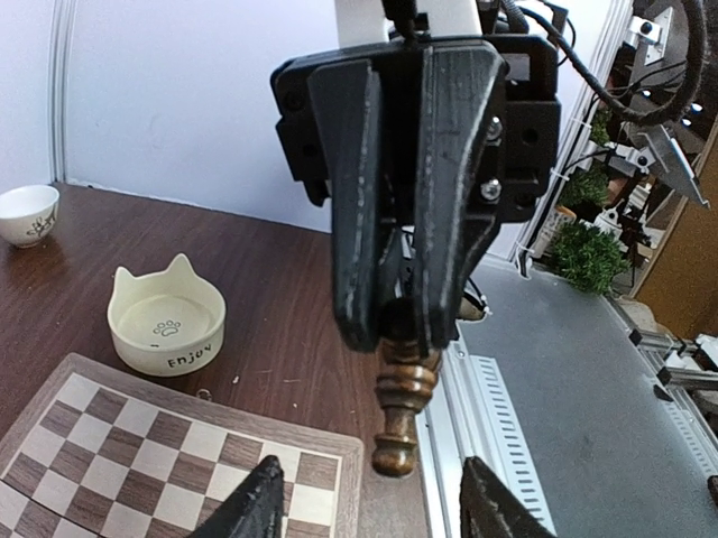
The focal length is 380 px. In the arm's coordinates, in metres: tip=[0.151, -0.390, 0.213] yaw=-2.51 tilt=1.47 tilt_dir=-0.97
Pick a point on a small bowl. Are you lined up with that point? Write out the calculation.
Small bowl: pixel (165, 316)
Spot straight below the gripper: (373, 475)
Error right in the picture: about -0.191 m
Error up in the picture: about 0.247 m
Picture right, in the arm's axes = (cos(yaw), sin(yaw)) = (cos(-2.51), sin(-2.51)) = (-0.807, -0.590)
Picture up, in the arm's axes = (-sin(yaw), cos(yaw)) = (0.590, -0.807)
Move = error right * picture right + error up * picture up = -0.191 * (-0.807, -0.590) + 0.247 * (0.590, -0.807) = (0.300, -0.087) m
Target = tip + move = (0.151, -0.390) + (0.300, -0.087) = (0.451, -0.477) m
Length of the move = sqrt(0.300^2 + (-0.087)^2) = 0.312 m
Lined up (within 0.02 m)? 0.312 >= 0.02, so no
